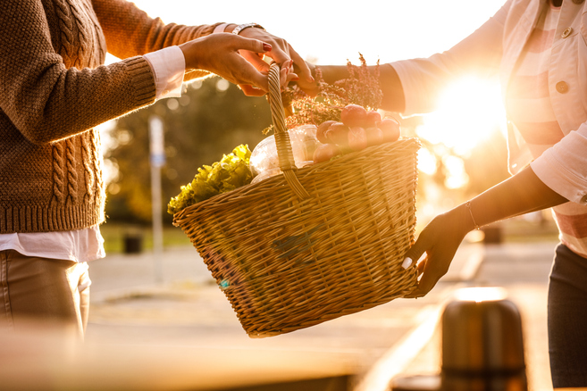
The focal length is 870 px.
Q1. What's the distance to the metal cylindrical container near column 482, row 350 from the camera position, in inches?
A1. It's roughly 37.8 inches from the lens.

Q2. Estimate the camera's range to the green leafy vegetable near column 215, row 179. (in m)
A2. Somewhere near 1.236 meters.

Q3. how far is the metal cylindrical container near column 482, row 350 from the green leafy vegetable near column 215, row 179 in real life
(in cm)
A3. Estimated: 47.2 centimeters.

